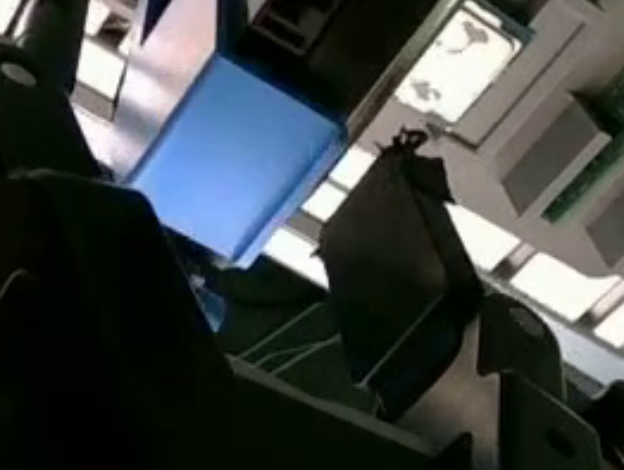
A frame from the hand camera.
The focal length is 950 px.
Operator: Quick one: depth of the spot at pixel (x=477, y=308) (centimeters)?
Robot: 12.8 centimeters
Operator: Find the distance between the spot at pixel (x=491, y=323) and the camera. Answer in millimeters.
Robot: 124 millimeters
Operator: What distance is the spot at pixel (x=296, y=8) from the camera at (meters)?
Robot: 0.121 meters
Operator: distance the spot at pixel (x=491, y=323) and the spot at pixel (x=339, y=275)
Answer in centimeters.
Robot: 3.5 centimeters
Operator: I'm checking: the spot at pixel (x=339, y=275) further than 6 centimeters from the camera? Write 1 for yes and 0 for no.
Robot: 1
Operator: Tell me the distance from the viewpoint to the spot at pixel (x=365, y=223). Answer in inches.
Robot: 6.1 inches
